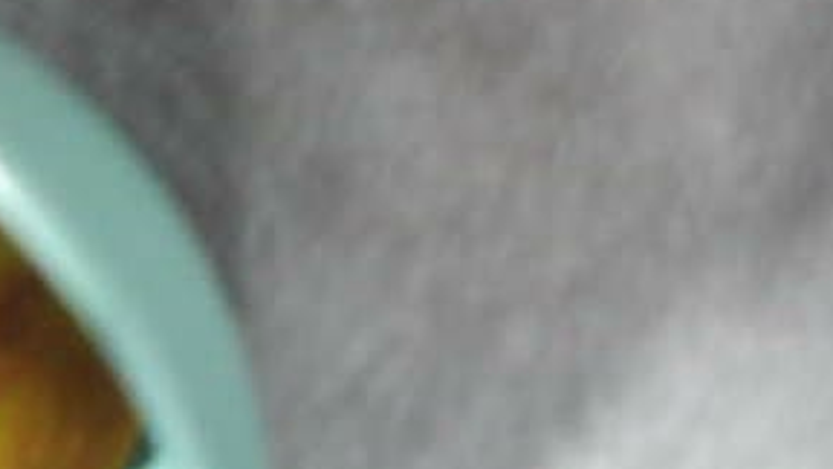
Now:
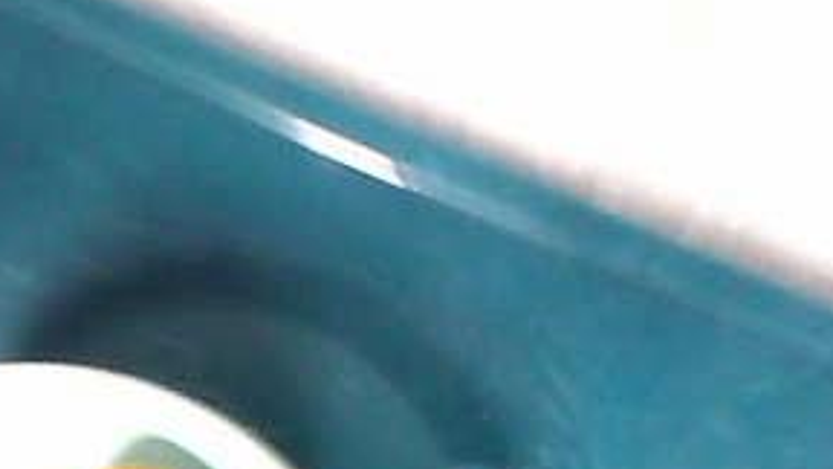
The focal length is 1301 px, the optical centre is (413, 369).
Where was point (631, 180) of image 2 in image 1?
out of view
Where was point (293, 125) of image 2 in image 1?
out of view
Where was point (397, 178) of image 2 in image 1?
out of view
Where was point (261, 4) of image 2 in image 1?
out of view
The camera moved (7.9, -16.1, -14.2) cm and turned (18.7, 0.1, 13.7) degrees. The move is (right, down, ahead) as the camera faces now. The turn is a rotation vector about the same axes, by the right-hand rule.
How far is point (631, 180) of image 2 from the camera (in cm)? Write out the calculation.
Same point in image 1: out of view, so can't triangulate
Depth by eye ~ 24.4 cm
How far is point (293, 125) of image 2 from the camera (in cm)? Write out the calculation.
Same point in image 1: out of view, so can't triangulate
Depth by eye ~ 24.8 cm
